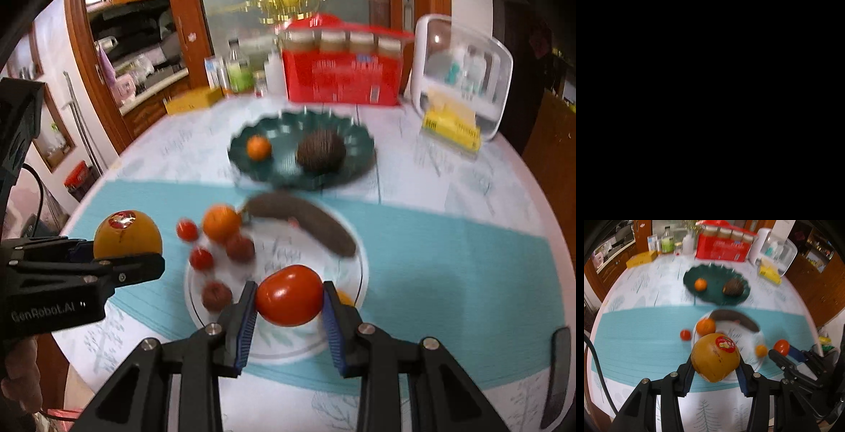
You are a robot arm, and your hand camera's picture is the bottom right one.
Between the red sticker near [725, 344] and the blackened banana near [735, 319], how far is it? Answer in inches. Best guess: 7.1 inches.
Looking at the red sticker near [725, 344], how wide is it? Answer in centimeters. Just about 2.0 centimeters.
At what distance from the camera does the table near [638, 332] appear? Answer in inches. 8.5 inches or so.
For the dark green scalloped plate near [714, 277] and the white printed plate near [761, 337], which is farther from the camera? Farther: the dark green scalloped plate
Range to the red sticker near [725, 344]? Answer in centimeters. Roughly 8.9 centimeters.
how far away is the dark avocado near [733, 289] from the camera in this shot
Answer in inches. Maybe 11.0 inches.
